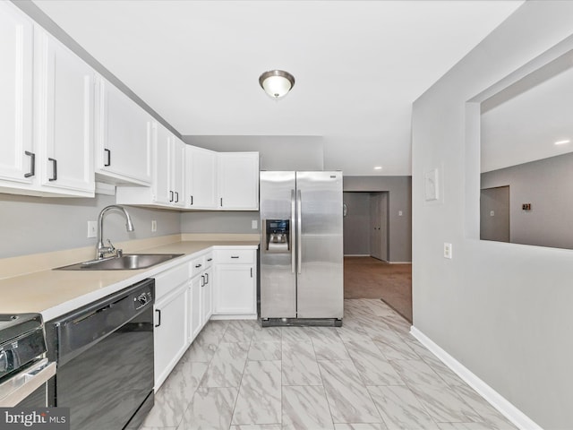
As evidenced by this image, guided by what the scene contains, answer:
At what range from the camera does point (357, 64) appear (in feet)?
6.47

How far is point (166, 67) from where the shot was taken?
2000mm

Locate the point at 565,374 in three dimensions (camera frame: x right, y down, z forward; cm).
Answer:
(136, 78, 122)

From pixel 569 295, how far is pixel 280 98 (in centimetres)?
240

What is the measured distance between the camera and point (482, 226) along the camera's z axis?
6.21 feet

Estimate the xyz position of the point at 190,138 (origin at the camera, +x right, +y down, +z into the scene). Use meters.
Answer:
(-1.37, -1.09, 3.59)

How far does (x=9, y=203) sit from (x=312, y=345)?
2.43 m

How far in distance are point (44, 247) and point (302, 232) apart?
2.09 m

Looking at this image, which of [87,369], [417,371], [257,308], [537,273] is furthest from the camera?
[257,308]

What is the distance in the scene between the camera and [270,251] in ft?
9.34

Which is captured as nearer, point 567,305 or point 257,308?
point 567,305

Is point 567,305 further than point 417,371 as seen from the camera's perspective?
No

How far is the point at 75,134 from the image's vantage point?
1.38 meters

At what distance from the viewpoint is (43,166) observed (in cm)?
118

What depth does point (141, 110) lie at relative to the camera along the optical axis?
205 centimetres

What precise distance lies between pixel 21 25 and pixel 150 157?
116 centimetres

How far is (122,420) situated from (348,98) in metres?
2.92

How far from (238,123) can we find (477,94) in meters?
2.39

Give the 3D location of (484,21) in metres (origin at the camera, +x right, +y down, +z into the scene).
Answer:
(1.21, -1.18, 1.54)

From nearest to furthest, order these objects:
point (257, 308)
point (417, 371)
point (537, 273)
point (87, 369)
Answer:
point (87, 369)
point (537, 273)
point (417, 371)
point (257, 308)

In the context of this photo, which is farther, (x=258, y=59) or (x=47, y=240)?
(x=258, y=59)

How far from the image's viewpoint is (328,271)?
111 inches

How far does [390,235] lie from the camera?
22.6ft
